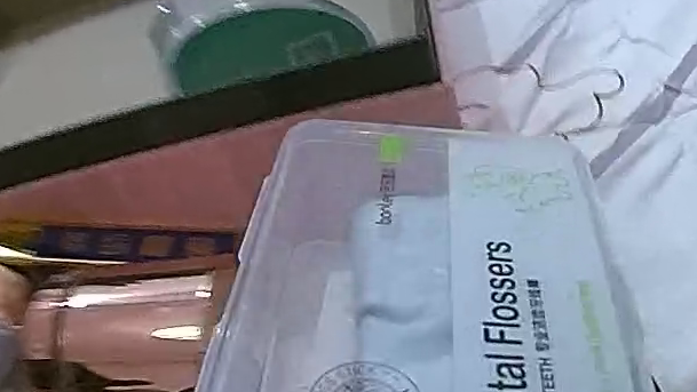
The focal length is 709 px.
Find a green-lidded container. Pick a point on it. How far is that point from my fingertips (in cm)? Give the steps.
Where the fingertips would meet: pixel (427, 385), depth ≈ 12.9 cm
Green-lidded container: pixel (264, 46), depth ≈ 20.2 cm
Ahead = object depth − fingertip depth = 20.2 − 12.9 = 7.3 cm
Right of the fingertips ≈ -4.7 cm
Down from the fingertips ≈ -7.9 cm
Total distance = √(ahead² + right² + down²) = √(7.3² + (-4.7)² + (-7.9)²) = 11.7 cm
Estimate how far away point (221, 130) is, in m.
0.17
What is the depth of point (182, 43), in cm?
19.7
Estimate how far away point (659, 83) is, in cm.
22.3
